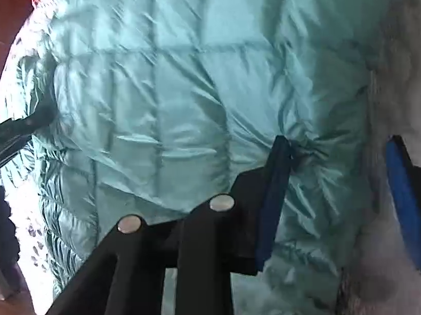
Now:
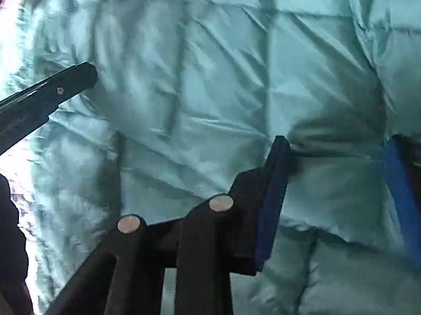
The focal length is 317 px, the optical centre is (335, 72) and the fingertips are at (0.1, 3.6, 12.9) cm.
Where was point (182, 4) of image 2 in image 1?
[112, 54]
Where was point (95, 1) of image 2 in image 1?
[66, 59]
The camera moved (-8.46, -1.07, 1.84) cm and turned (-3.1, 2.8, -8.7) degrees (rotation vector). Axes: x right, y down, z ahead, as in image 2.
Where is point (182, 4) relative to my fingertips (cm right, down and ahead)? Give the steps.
In image 1: (112, 54)
Lens distortion: too large to triangulate
Depth by eye ≈ 17.3 cm
Right of the camera ≈ -9.3 cm
Down from the camera ≈ -4.1 cm
Offset = (right, down, depth) − fingertips = (-9.3, -4.1, 17.3) − (0.1, 3.6, 12.9) = (-9.4, -7.7, 4.4) cm
Between the fingers? no
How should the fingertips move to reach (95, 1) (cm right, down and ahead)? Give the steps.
In image 1: (66, 59)
Lens distortion: too large to triangulate
Depth by eye ≈ 21.7 cm
Right of the camera ≈ -21.5 cm
Down from the camera ≈ -6.4 cm
Offset = (right, down, depth) − fingertips = (-21.5, -6.4, 21.7) − (0.1, 3.6, 12.9) = (-21.6, -10.0, 8.8) cm
Between the fingers? no
